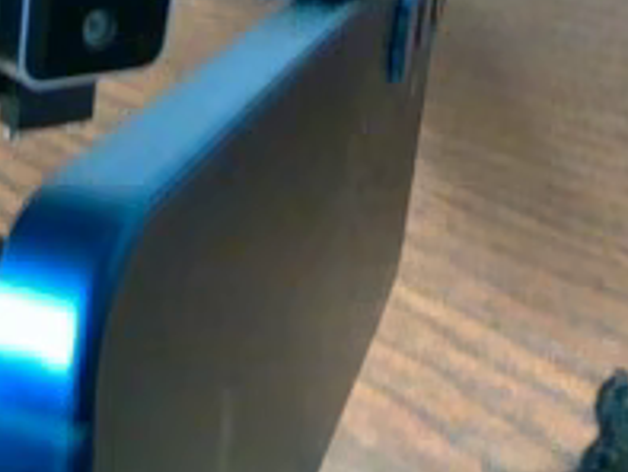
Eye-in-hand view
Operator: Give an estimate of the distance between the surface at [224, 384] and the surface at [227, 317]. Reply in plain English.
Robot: 0.7 centimeters or so.
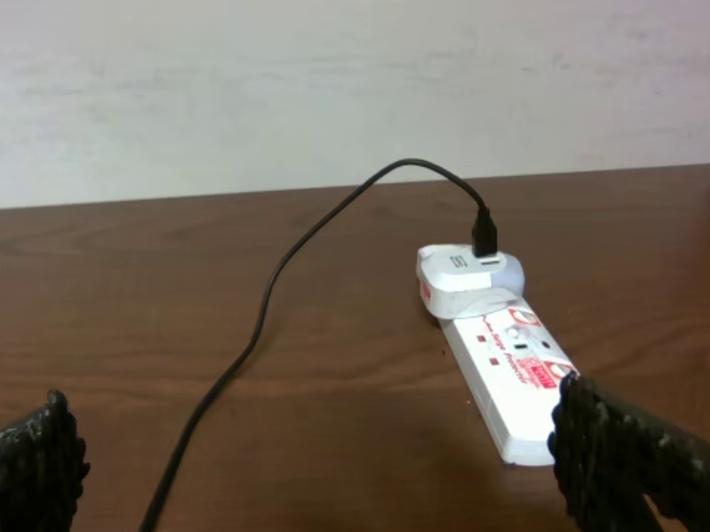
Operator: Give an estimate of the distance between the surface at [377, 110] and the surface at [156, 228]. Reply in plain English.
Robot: 29.4 centimeters or so.
